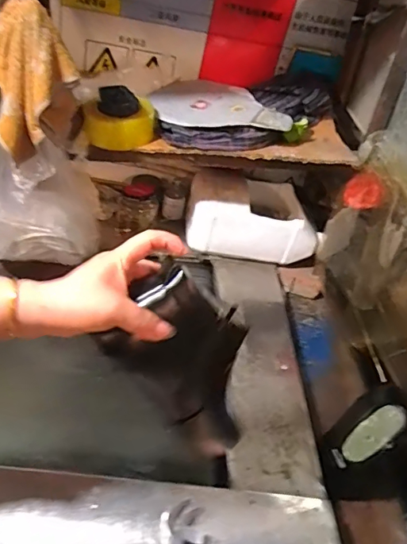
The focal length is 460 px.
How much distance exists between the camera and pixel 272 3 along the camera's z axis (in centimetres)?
86.4

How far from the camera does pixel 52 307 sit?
0.391 meters

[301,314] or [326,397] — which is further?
[301,314]

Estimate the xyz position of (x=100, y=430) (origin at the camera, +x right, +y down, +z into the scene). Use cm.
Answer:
(-15.2, 23.0, 68.6)

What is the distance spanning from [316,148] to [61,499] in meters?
0.686

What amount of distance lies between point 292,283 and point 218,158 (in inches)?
14.00

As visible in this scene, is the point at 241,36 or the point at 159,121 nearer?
the point at 159,121

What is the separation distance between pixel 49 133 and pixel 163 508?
20.71 inches

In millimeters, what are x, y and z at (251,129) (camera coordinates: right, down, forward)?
(82, -247, 795)

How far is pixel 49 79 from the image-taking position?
23.37 inches

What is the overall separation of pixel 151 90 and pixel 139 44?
10.9 centimetres

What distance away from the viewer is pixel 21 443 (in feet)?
2.200

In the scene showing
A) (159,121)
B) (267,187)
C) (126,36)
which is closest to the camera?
(159,121)

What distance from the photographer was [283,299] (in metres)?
1.024

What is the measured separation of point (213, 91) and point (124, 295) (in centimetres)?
60.5

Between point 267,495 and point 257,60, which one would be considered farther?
point 257,60

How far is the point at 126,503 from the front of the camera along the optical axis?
598 mm

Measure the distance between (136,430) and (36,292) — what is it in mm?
354

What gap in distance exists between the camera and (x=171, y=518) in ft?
1.952

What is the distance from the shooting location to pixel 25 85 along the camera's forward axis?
0.602m

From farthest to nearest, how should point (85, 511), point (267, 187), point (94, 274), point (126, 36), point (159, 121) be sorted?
point (267, 187) → point (126, 36) → point (159, 121) → point (85, 511) → point (94, 274)

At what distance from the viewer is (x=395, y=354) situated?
35.45 inches

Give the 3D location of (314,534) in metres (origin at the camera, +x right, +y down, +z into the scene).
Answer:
(0.134, 0.319, 0.608)
